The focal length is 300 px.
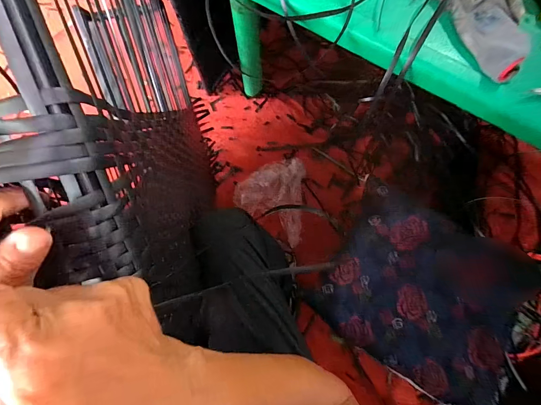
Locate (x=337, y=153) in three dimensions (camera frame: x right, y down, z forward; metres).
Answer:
(0.216, -0.158, 0.939)

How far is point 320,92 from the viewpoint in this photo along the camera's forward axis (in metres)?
0.973

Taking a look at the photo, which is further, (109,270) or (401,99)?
(401,99)

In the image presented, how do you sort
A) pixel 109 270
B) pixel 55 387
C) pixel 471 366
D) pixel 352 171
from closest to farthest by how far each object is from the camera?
pixel 55 387, pixel 109 270, pixel 471 366, pixel 352 171

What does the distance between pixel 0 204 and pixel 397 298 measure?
1.862 ft

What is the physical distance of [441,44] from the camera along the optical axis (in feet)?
1.439

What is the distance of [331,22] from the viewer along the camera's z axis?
0.458 meters

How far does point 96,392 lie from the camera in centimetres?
12.8

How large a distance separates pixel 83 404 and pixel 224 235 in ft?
1.059

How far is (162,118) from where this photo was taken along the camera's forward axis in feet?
1.440

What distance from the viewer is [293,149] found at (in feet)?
3.042

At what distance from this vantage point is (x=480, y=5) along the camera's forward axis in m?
0.435

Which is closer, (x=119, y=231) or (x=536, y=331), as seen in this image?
(x=119, y=231)

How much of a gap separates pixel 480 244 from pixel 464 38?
24.44 inches

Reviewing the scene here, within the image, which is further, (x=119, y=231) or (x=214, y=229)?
(x=214, y=229)

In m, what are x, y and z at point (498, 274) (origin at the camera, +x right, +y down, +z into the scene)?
(0.672, 0.212, 0.853)

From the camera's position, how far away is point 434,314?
0.540m

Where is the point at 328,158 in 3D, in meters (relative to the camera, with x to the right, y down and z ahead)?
(0.177, -0.135, 0.897)

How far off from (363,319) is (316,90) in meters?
0.734

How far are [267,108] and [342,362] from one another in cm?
77.9

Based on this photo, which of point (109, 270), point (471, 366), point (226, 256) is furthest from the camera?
point (471, 366)

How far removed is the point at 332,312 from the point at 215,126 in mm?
656

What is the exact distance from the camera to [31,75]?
0.560 ft
